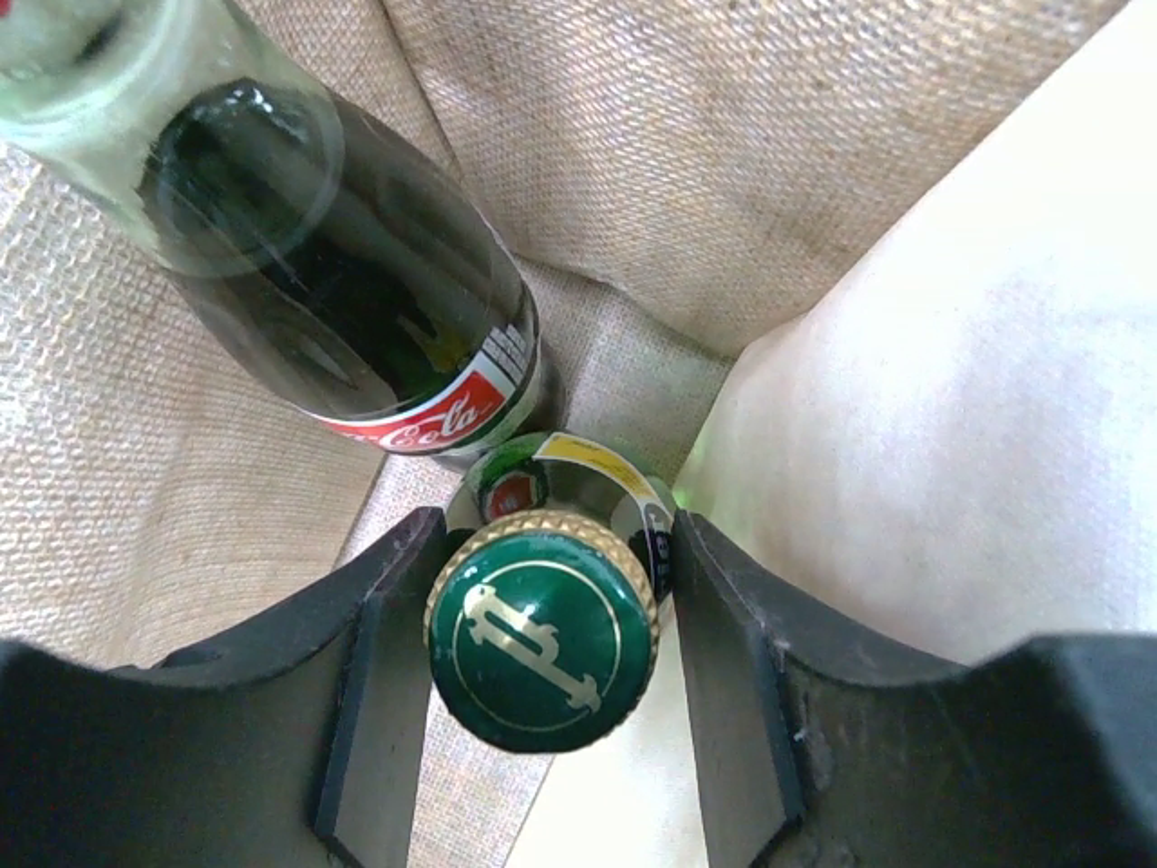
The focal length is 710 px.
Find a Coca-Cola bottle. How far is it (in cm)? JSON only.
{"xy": [346, 272], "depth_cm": 10.2}
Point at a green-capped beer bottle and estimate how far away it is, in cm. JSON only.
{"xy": [545, 648], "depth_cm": 10.1}
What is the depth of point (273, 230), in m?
0.090
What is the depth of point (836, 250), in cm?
15.8
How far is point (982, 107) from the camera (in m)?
0.101
